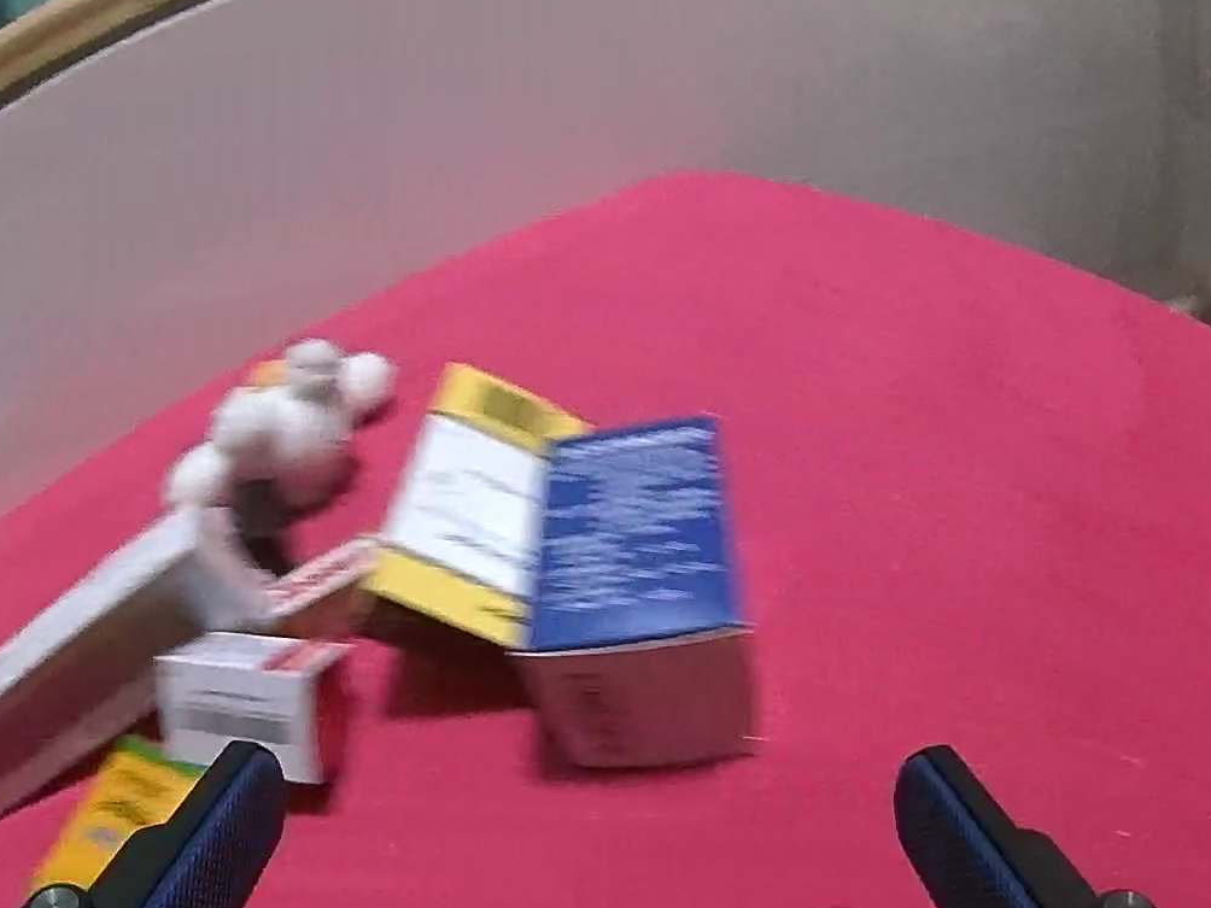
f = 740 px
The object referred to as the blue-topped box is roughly 0.09 m long.
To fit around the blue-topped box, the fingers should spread 0.05 m.
